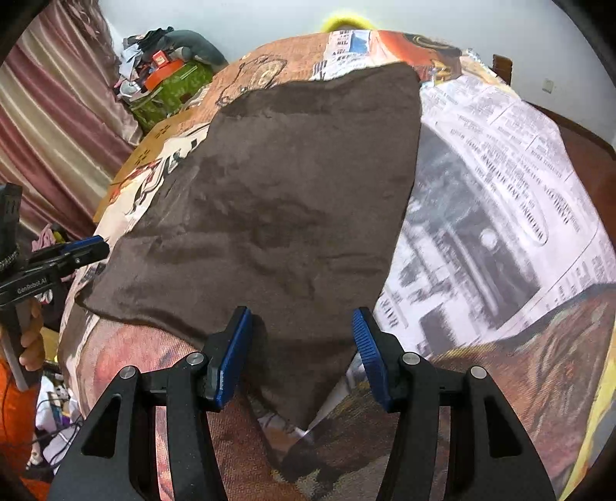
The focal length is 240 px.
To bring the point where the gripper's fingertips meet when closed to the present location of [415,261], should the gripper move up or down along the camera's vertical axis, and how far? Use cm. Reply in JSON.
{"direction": "up", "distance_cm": 3.4}

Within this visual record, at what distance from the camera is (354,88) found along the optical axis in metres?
0.209

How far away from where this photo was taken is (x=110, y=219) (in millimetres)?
355

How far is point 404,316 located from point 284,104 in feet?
0.815

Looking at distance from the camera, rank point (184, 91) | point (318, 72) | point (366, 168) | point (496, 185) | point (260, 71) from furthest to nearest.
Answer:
point (184, 91) > point (260, 71) > point (318, 72) > point (366, 168) > point (496, 185)

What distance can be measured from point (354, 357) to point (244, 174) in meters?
0.173

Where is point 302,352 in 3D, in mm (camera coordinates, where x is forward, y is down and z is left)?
(118, 49, -1)

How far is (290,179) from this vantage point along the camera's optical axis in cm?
18.5

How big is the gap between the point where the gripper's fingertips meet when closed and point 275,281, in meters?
0.031

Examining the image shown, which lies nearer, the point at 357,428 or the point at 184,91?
the point at 357,428

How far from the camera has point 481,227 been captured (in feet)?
0.402

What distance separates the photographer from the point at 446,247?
131 mm

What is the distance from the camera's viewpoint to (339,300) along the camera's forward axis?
0.133m

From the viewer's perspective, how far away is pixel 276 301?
13.6 cm

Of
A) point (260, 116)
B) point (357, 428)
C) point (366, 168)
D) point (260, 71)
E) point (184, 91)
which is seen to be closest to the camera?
point (357, 428)

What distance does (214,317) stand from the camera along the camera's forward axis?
0.135 metres

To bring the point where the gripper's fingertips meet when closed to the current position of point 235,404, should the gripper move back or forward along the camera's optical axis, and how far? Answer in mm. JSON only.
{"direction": "back", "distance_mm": 31}

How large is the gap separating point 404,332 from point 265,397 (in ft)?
0.269

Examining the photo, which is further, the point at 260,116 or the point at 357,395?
the point at 260,116

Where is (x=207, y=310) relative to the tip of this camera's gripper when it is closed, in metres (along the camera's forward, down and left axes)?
(0.009, -0.004, 0.059)

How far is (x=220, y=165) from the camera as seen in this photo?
21.7 centimetres

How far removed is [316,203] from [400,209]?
60 mm

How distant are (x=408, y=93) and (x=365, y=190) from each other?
0.438 feet

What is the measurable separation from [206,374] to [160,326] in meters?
0.089

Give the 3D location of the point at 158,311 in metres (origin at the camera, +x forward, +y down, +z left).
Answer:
(0.142, 0.037, 0.099)

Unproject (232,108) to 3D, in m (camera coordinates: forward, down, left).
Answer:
(0.263, -0.198, 0.090)

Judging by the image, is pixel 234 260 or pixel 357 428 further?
pixel 234 260
